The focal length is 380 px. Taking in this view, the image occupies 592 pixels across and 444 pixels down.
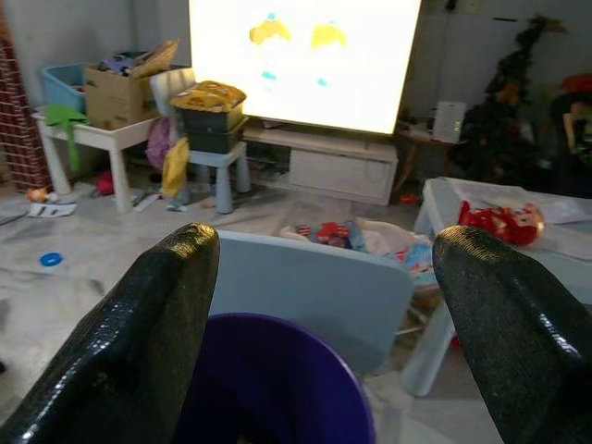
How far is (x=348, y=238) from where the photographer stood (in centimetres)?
138.1

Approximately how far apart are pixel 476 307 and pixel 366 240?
4.223 feet

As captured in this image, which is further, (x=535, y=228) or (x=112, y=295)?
(x=535, y=228)

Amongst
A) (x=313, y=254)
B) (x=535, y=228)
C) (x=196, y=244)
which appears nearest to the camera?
(x=196, y=244)

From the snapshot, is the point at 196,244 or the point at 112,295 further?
the point at 196,244

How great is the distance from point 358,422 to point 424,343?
0.641 meters

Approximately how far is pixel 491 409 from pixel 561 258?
3.200 feet

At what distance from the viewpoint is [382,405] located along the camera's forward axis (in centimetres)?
97.8

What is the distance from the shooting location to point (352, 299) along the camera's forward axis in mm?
521

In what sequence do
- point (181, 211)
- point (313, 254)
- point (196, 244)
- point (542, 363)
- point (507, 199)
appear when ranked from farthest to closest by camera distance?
point (181, 211) > point (507, 199) > point (313, 254) > point (196, 244) > point (542, 363)

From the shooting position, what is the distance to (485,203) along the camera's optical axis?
106.5 centimetres

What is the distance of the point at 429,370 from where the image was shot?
3.132 feet

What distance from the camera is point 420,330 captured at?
1.204m

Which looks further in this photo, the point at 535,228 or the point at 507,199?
the point at 507,199

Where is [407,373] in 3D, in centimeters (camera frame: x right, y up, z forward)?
(30.4, -42.6, 100.4)

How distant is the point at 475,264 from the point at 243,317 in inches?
15.79

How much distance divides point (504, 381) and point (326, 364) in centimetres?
38.6

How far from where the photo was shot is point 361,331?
1.750ft

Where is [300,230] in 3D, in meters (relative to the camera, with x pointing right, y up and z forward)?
(0.020, -0.056, 1.350)

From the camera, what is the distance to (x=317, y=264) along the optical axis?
1.688ft

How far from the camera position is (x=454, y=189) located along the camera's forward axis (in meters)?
1.150

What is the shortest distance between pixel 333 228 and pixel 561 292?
1.324 metres

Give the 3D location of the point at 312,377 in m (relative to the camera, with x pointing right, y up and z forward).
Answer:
(0.021, -0.197, 0.453)
